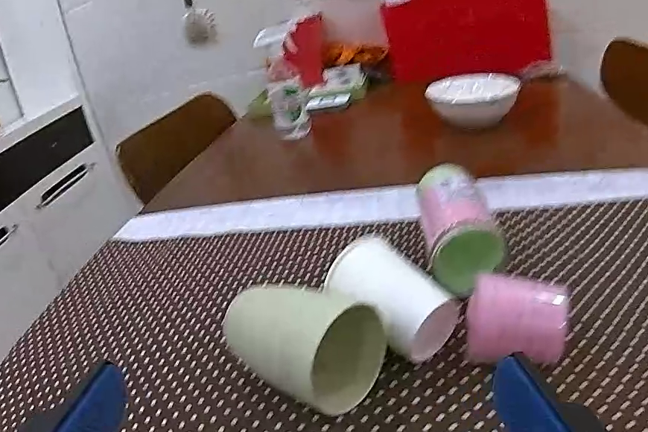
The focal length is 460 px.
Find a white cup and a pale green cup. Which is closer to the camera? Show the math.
White cup: pixel (420, 316), depth: about 30.8 cm
Pale green cup: pixel (313, 343), depth: about 27.3 cm
Comparison: 27.3 < 30.8
Answer: pale green cup
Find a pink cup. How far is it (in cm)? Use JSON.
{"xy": [512, 313], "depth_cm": 27.9}
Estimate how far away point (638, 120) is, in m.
0.817
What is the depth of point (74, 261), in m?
1.422
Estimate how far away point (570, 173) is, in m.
0.524
